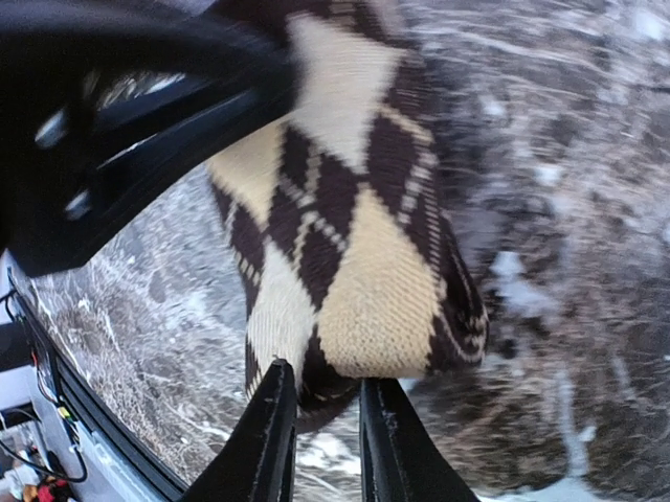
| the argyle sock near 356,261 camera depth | 0.080 meters. |
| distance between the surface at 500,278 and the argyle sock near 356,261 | 0.038 meters. |
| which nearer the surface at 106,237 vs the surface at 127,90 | The surface at 106,237. |
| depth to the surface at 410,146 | 0.077 meters. |
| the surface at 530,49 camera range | 0.071 meters. |
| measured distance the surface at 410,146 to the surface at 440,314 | 0.037 meters. |
